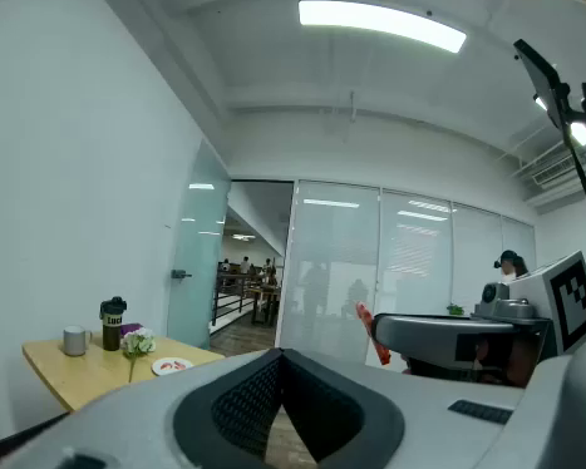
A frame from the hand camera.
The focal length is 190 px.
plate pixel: (x=172, y=366)
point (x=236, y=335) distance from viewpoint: 9.2 feet
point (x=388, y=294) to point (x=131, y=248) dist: 8.4 feet
